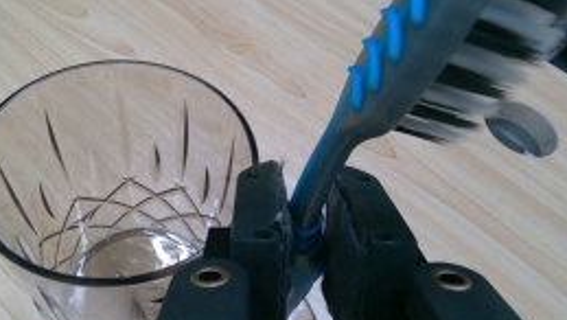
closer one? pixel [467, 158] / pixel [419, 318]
pixel [419, 318]
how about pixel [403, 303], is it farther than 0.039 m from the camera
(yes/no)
yes
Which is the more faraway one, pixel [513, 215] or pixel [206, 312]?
pixel [513, 215]
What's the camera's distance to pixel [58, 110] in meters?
~0.150 m
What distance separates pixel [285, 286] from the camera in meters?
~0.081 m
